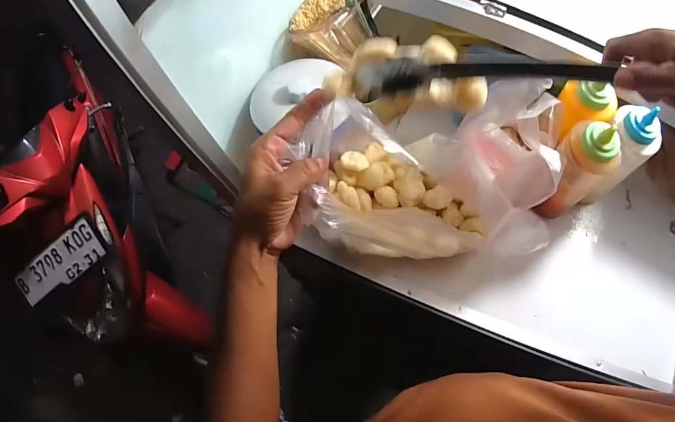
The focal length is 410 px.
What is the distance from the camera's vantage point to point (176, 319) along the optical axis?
117.7 cm

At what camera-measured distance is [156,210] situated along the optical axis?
62.81 inches

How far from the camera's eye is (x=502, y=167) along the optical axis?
1.413 feet

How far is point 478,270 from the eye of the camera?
19.91 inches

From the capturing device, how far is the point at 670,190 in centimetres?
49.5

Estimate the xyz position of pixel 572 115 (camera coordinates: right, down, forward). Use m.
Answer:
(0.256, -0.111, 0.388)

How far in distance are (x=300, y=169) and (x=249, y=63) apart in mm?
212

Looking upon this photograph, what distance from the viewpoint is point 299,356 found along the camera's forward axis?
166.7 cm

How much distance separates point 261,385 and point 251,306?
0.260ft

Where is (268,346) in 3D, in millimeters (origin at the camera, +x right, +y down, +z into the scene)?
(-70, 128, 371)

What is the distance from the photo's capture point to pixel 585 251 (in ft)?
1.641

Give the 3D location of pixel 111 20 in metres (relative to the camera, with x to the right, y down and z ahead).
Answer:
(-0.162, -0.128, 0.225)

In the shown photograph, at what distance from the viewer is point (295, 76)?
1.532 feet

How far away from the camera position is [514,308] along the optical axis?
0.485 m
